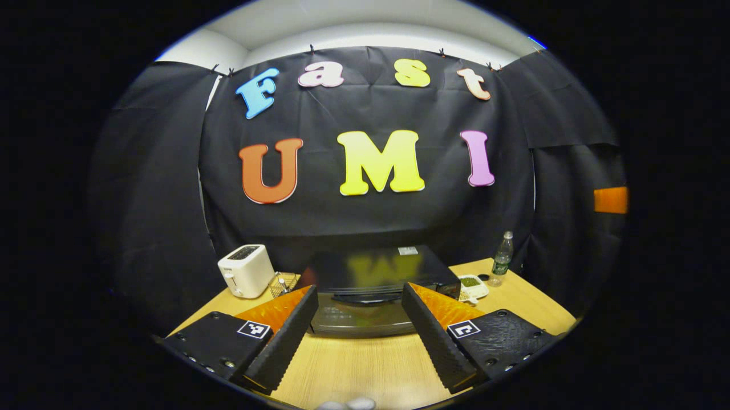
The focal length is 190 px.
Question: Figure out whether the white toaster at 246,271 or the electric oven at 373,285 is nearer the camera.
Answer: The electric oven.

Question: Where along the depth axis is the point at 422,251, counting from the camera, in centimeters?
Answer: 41.4 cm.

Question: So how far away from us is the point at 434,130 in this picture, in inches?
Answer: 26.1 in.

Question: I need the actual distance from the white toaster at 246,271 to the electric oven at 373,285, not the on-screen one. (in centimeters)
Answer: 39.8 cm.

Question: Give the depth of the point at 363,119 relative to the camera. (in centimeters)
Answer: 65.2 cm.

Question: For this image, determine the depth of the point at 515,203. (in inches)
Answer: 25.7 in.

